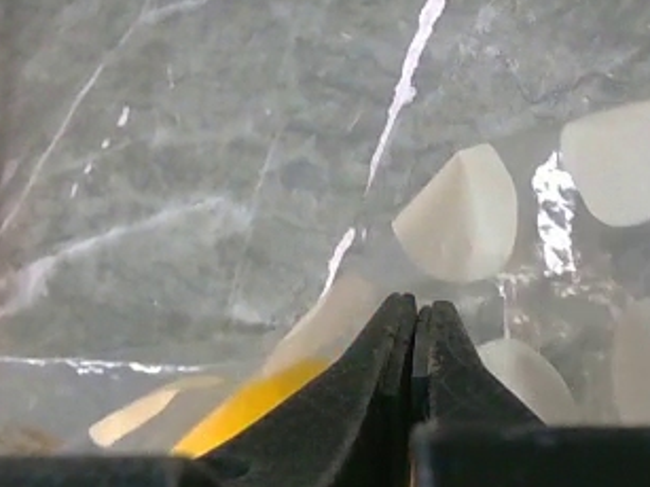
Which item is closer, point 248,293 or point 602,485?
point 602,485

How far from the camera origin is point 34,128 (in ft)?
1.021

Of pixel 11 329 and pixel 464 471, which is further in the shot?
pixel 11 329

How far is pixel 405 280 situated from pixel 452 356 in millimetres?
103

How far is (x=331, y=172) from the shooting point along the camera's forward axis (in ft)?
0.770

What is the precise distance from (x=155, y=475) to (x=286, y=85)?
21.9 cm

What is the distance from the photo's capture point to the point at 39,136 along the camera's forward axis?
1.014ft

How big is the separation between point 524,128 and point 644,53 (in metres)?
0.034

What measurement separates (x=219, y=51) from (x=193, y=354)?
0.307 feet

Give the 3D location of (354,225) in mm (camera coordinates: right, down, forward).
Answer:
(9, -5, 227)

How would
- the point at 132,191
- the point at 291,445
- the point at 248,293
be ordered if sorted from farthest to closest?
the point at 132,191
the point at 248,293
the point at 291,445

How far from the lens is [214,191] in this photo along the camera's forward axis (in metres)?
0.258

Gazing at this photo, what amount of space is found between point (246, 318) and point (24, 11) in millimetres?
163

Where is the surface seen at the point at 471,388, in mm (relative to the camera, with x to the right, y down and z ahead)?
(17, 17, 98)

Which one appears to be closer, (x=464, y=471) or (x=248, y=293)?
(x=464, y=471)

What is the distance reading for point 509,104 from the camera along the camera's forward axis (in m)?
0.206

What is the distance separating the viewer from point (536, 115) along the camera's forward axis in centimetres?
20.1

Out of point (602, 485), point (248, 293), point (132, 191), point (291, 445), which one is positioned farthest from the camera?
point (132, 191)

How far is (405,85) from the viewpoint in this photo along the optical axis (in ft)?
0.738

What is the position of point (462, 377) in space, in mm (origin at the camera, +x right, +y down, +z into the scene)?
(17, 16, 101)

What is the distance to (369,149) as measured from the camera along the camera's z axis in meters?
0.228

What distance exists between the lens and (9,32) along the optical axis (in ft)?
1.082
